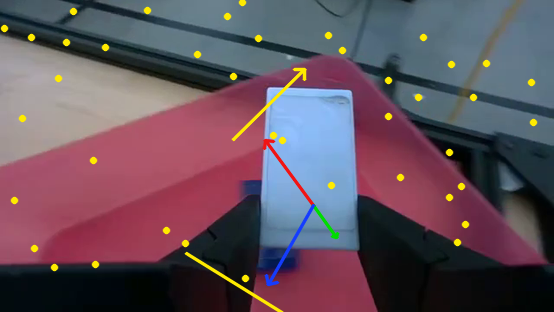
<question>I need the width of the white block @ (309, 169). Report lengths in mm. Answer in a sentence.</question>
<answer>A grasp on the white block @ (309, 169) requires a jaw opening of about 33mm.</answer>
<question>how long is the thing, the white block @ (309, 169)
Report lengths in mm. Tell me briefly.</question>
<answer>The longest side of the white block @ (309, 169) is approximately 60mm.</answer>
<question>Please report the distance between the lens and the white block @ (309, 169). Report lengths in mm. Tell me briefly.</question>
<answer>The camera depth at the white block @ (309, 169) is 100mm.</answer>
